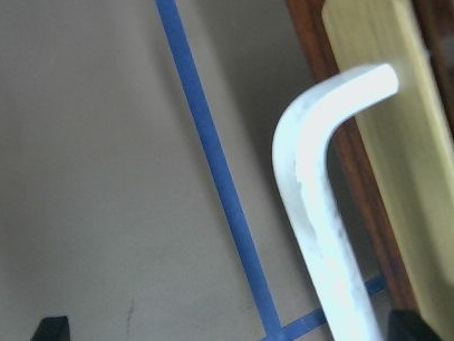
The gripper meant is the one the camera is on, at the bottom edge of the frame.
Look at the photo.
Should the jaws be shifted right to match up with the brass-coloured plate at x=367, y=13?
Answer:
yes
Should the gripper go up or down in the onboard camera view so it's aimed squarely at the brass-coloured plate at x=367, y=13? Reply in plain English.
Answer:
Head up to aim at the brass-coloured plate at x=367, y=13.
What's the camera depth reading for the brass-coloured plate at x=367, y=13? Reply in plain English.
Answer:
0.116 metres or so.
